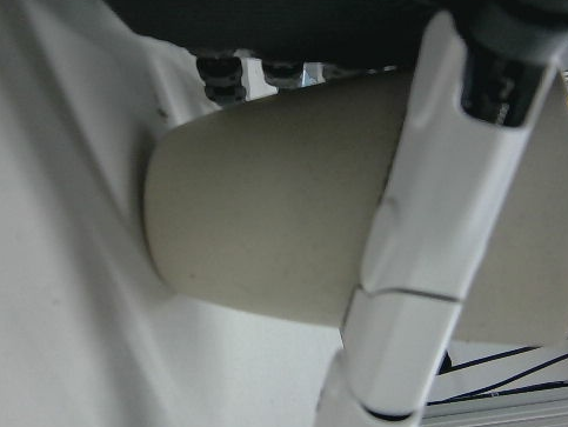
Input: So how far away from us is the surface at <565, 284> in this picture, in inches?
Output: roughly 3.9 in
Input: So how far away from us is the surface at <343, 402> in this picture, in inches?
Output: roughly 4.1 in
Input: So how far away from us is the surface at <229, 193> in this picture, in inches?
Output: roughly 4.8 in
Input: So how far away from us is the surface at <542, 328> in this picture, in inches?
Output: roughly 4.1 in
